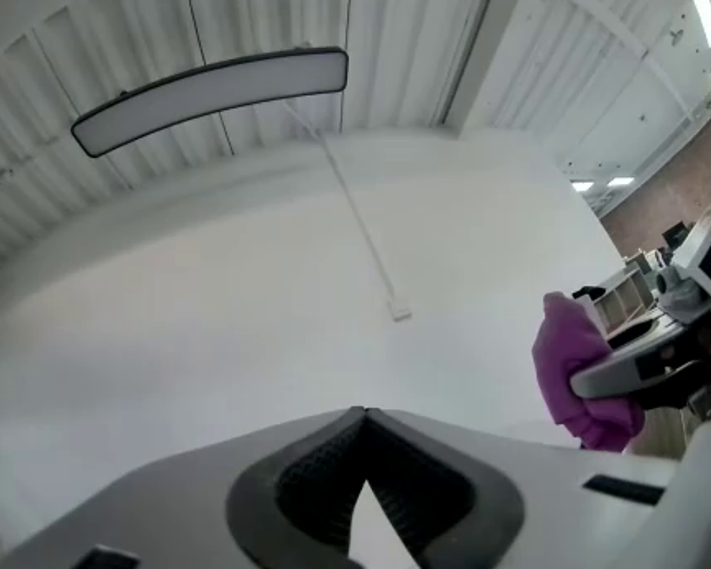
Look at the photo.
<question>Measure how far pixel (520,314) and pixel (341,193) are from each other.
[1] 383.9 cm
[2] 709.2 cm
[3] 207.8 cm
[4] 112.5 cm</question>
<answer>4</answer>
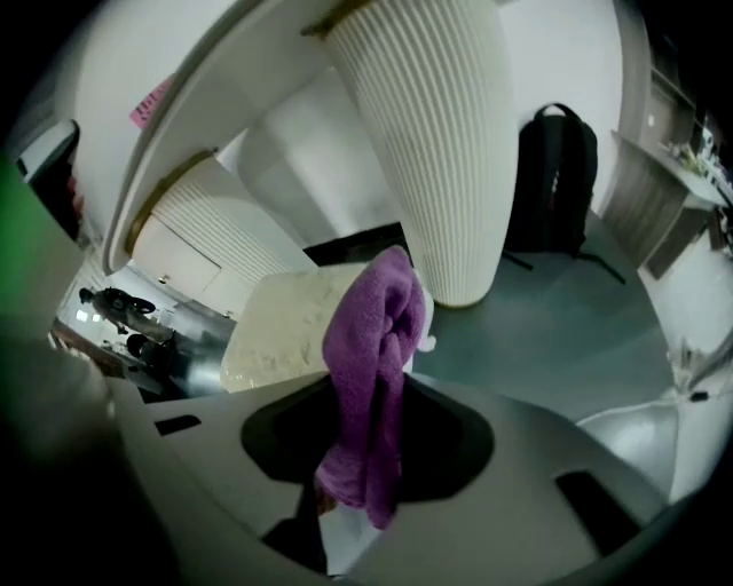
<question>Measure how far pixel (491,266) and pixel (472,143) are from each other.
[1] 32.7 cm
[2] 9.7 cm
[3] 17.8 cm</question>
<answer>1</answer>
